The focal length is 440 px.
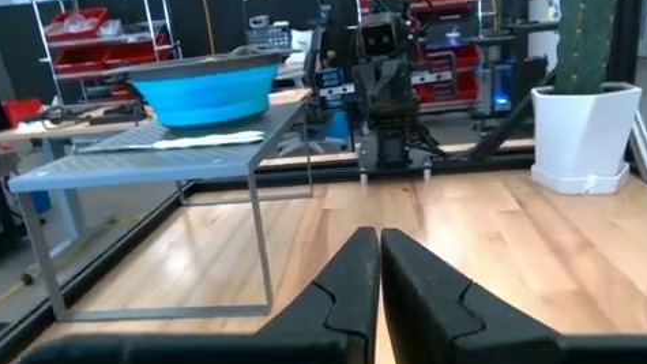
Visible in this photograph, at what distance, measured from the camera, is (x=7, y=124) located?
233.1cm

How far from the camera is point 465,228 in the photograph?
1.800 ft

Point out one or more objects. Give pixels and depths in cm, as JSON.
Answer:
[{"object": "bowl", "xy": [207, 86], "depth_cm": 49.2}]

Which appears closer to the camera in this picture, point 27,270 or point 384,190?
point 384,190

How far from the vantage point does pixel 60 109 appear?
7.971ft

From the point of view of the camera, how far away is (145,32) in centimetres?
448.2

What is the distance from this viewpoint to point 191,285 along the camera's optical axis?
1.621ft

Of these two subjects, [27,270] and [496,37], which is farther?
[496,37]

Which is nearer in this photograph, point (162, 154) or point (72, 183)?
point (72, 183)

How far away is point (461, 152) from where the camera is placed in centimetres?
76.1

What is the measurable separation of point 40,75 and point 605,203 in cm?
542.5

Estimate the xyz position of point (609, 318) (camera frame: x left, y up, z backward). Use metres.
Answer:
(-0.241, -0.115, -0.361)

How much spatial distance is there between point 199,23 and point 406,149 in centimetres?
430.4

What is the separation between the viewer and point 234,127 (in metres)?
0.526

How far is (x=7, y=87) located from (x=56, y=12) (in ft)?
3.175

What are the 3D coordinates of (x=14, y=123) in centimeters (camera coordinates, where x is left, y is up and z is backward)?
(161.3, 30.6, -233.9)

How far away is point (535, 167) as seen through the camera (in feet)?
2.140

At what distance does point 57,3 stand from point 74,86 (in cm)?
85.2
